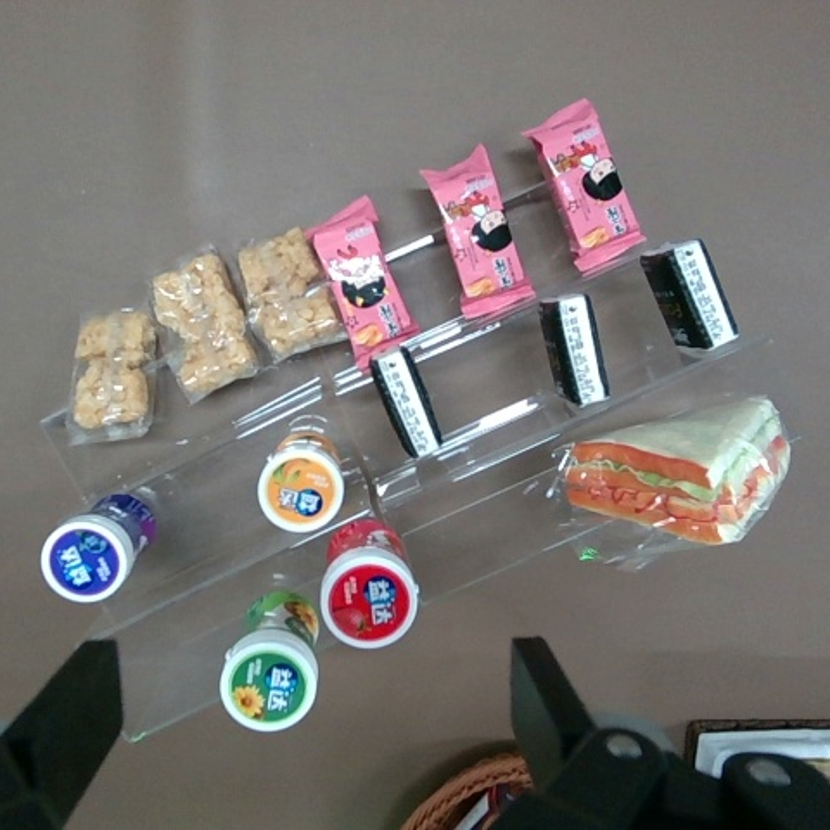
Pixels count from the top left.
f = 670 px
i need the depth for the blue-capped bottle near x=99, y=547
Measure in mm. Approximately 426 mm
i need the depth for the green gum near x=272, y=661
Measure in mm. Approximately 375 mm
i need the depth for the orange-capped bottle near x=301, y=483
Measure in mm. Approximately 425 mm
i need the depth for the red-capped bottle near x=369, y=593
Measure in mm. Approximately 371 mm
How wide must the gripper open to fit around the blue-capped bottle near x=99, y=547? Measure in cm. Approximately 5.3 cm
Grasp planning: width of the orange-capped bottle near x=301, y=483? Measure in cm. Approximately 5.4 cm
